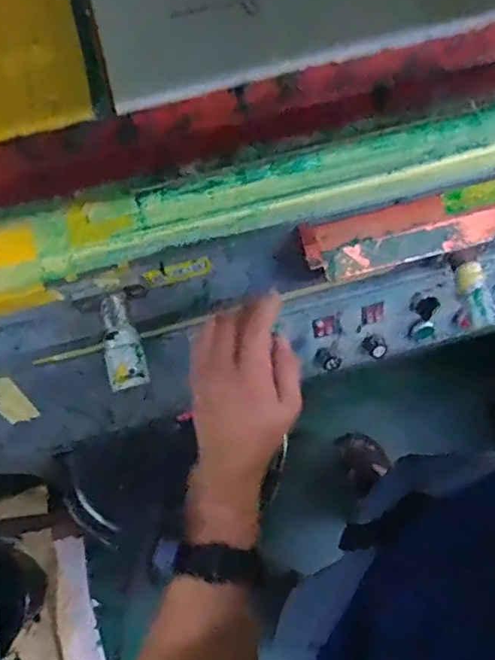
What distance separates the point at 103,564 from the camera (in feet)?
3.396

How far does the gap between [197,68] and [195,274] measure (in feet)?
0.737

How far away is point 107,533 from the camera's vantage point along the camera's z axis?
2.565ft

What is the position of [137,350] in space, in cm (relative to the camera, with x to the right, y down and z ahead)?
(-9.9, 1.9, 52.4)

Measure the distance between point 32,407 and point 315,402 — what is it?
2.622 feet

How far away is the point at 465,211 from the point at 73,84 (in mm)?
379

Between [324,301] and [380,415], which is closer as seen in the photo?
[324,301]

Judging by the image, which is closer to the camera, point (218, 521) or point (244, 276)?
point (218, 521)

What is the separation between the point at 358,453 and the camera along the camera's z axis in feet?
4.473

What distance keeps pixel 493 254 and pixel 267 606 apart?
0.976m

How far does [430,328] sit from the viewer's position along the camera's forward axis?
691 millimetres

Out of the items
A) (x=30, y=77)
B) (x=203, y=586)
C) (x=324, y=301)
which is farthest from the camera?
(x=324, y=301)

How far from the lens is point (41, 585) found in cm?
123.3

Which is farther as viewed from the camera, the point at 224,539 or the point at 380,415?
the point at 380,415

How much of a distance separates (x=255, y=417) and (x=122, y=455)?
1.298ft

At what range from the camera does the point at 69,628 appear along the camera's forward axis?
1231mm

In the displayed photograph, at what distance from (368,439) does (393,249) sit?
3.051 ft

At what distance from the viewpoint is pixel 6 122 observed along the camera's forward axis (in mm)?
546

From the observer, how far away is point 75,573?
1.267 meters

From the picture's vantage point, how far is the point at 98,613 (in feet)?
3.340

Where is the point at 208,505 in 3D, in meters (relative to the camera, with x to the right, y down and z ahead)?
(-0.029, 0.133, 0.429)

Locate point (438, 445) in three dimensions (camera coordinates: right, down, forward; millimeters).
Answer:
(455, 275, 1343)

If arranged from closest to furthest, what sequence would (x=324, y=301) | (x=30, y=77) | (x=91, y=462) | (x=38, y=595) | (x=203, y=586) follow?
(x=203, y=586) < (x=30, y=77) < (x=324, y=301) < (x=91, y=462) < (x=38, y=595)
